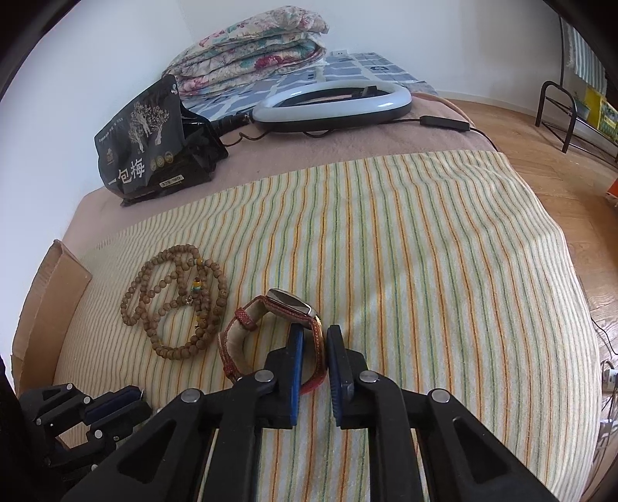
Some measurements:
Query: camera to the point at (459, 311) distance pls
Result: around 115 mm
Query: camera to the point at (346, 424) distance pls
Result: around 65 mm
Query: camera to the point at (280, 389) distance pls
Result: around 74 mm
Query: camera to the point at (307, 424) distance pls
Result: around 104 mm
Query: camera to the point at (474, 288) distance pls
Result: around 119 mm
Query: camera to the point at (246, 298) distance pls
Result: around 153 mm
